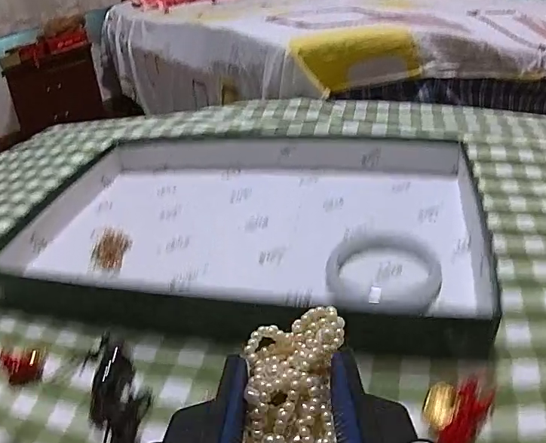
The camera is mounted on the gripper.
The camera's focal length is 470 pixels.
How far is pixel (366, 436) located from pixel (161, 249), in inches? 10.4 in.
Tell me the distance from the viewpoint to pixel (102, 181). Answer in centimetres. 42.0 cm.
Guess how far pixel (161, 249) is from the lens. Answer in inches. 12.7 in.
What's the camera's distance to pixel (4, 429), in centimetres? 19.6 cm.
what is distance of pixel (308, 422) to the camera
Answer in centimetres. 11.8 cm.
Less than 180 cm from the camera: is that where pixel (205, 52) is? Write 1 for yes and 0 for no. 1
